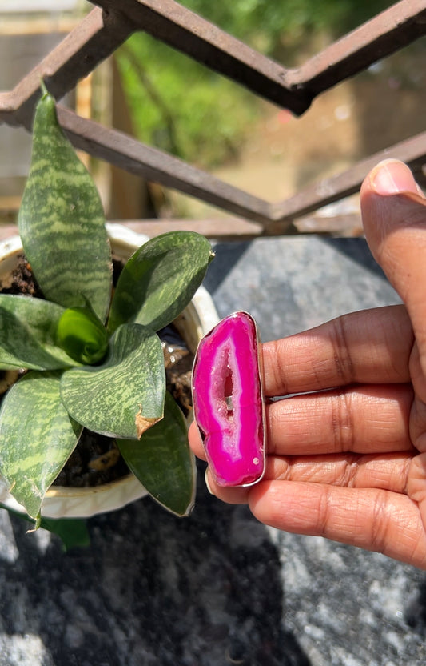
[request] How far is the pink natural stone at (231, 400) from me, looking through this camera (mm)? Reply in plain English.
[reply] Looks like 268 mm.
[request] Work out how far the spot at (283, 284) is from the camera's viewpoint. (in mm) Reply in plain English.
[reply] 363 mm or so.
[request] How much extra distance from the camera does the spot at (94, 141) have compared with the spot at (382, 223) (mm)? Reply in plain English.
[reply] My estimate is 49 mm.
[request] What's the distance to the green leaf with white stripe at (63, 220) from the camera position (mm)? Reply in plain English.
[reply] I'd say 265 mm.
